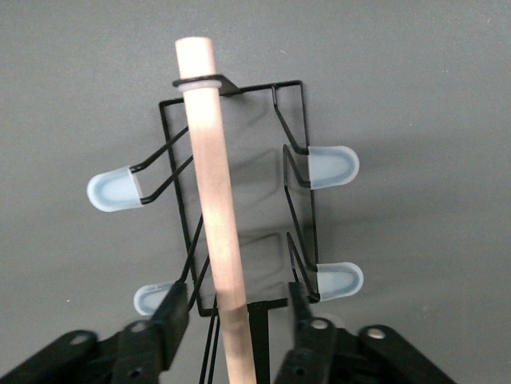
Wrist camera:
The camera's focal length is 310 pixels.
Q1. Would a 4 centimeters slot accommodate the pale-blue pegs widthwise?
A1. yes

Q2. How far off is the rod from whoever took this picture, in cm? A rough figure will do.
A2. 12

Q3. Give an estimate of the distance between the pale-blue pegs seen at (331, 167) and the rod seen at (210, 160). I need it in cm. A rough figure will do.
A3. 6

